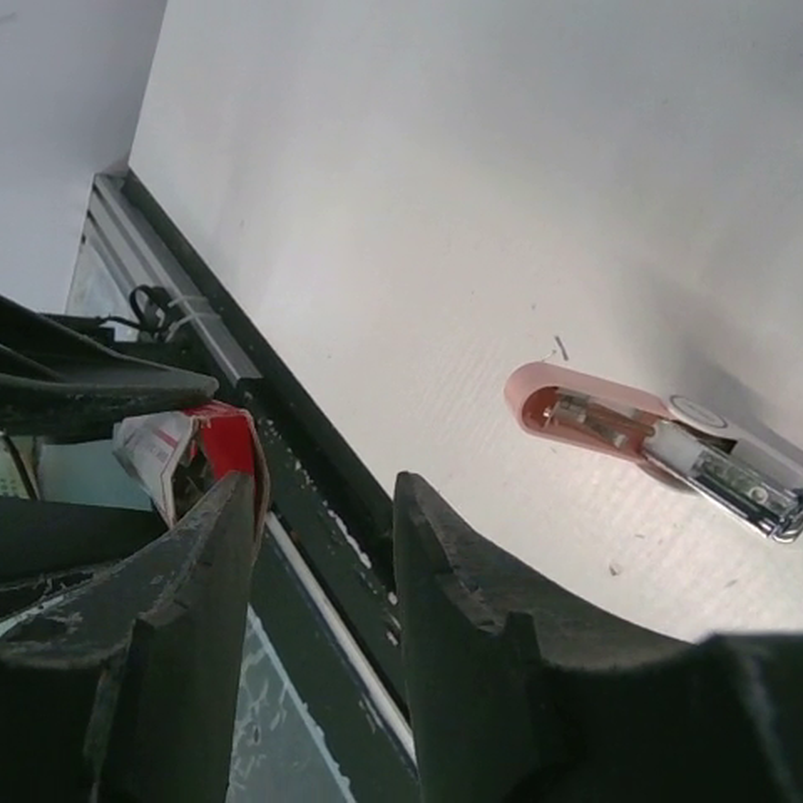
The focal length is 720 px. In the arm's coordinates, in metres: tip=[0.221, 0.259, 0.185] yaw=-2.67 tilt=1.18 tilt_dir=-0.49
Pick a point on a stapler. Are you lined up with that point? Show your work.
Stapler: at (671, 450)
Spot straight below the gripper: (707, 443)
Error right in the image ≈ -0.011 m
Error up in the image ≈ -0.003 m
Image right, in the arm's axes = (cos(yaw), sin(yaw)) = (cos(-2.67), sin(-2.67)) = (-0.891, -0.454)
Image up, in the arm's axes = (-sin(yaw), cos(yaw)) = (0.454, -0.891)
Move = error right × image right + error up × image up = -0.011 × (-0.891, -0.454) + (-0.003) × (0.454, -0.891) = (0.008, 0.008) m
New position = tip + move = (0.221, 0.259) + (0.008, 0.008) = (0.229, 0.267) m
Distance to move = √(0.008² + 0.008²) = 0.011 m
Lined up (within 0.02 m)? 0.011 < 0.02, so yes
